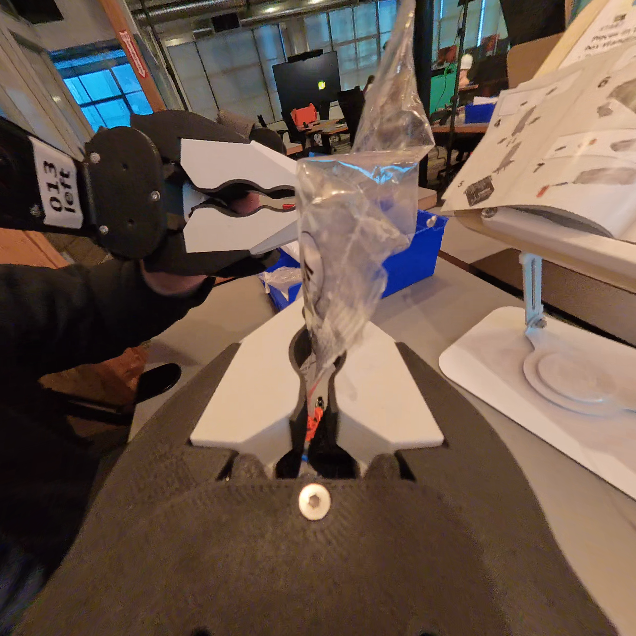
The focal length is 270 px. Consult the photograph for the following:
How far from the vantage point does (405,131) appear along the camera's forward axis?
3.79 inches

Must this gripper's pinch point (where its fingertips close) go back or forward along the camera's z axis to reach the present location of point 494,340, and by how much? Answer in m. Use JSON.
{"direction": "forward", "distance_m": 0.193}

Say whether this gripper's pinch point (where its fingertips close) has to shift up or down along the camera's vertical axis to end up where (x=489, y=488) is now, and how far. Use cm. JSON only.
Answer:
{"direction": "down", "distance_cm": 5.0}

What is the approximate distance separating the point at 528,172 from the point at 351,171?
0.215 meters

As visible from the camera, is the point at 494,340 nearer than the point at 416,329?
Yes

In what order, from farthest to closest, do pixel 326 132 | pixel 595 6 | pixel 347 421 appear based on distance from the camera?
pixel 326 132 → pixel 595 6 → pixel 347 421

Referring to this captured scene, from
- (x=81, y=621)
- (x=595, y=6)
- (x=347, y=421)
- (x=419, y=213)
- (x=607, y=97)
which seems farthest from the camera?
(x=419, y=213)

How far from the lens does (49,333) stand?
296 mm

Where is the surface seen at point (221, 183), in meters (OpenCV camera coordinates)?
(-0.054, -0.075, 0.150)

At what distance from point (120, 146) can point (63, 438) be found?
335 mm

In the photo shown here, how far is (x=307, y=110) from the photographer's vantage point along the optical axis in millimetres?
4863

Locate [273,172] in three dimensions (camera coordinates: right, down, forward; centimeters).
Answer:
(-2.4, -7.8, 14.4)

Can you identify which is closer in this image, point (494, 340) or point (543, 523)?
point (543, 523)

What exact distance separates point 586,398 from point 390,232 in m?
0.313

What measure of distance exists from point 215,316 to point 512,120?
0.515m

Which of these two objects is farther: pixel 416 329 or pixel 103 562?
pixel 416 329

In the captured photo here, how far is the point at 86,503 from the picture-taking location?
29.4 cm

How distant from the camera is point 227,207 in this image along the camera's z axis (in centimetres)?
17.8

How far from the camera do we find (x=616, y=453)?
0.752 ft

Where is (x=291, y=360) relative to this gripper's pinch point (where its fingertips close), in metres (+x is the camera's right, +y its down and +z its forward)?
(-0.009, 0.029, -0.065)

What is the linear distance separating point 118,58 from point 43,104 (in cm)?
243.7

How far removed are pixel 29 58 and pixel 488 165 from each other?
6.239 meters

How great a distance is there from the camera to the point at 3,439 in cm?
24.1

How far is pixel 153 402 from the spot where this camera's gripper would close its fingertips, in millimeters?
366

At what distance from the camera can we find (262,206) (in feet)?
0.487

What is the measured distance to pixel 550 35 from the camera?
50.33 inches

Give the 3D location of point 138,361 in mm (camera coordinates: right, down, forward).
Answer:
(-438, 106, 651)
